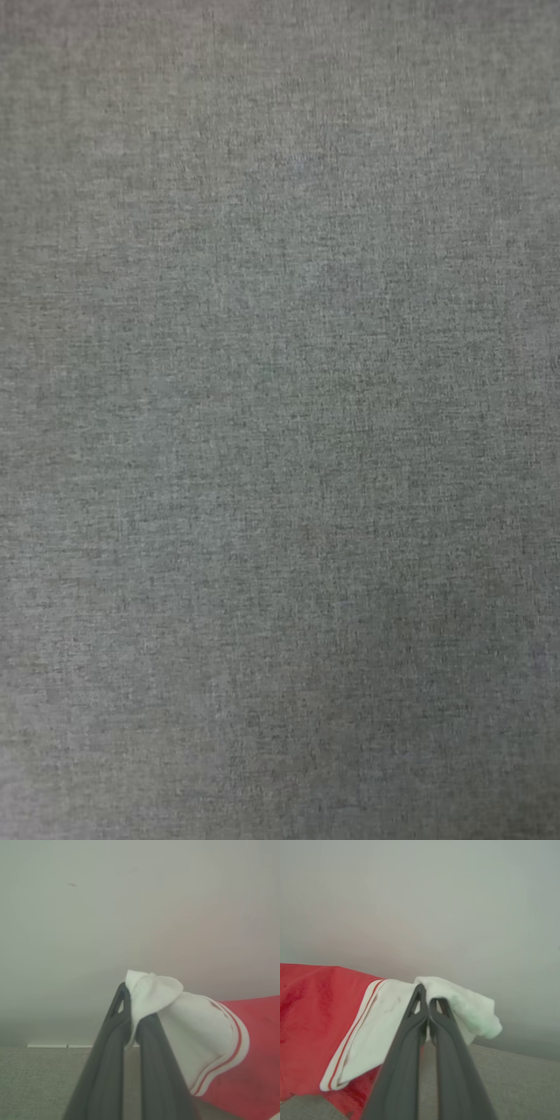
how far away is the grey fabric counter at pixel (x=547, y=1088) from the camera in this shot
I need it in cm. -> Approximately 22.1 cm.
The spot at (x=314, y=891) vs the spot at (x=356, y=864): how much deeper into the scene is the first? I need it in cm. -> Approximately 3.7 cm.
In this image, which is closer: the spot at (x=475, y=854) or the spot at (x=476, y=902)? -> The spot at (x=475, y=854).
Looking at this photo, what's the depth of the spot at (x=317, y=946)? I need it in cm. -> Approximately 34.3 cm.
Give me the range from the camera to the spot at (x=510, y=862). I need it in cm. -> Approximately 20.2 cm.
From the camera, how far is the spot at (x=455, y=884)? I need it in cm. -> Approximately 22.9 cm.
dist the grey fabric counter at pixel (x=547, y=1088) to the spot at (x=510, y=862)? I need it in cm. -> Approximately 27.0 cm.
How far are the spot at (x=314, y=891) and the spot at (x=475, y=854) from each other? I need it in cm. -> Approximately 22.4 cm.
